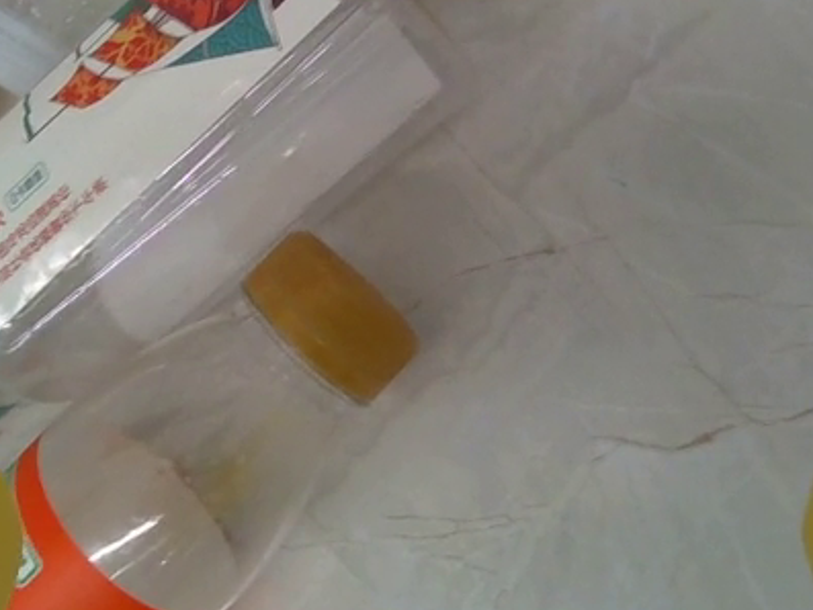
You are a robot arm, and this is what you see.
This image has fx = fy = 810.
- If the image were rotated 180 degrees, which side would the white-label bottle located at (177, 150) be on, right or left?
= right
- If the photo is cropped starting at the lower edge, would the white-label bottle located at (177, 150) be removed before the orange-label bottle located at (127, 565)?
= no
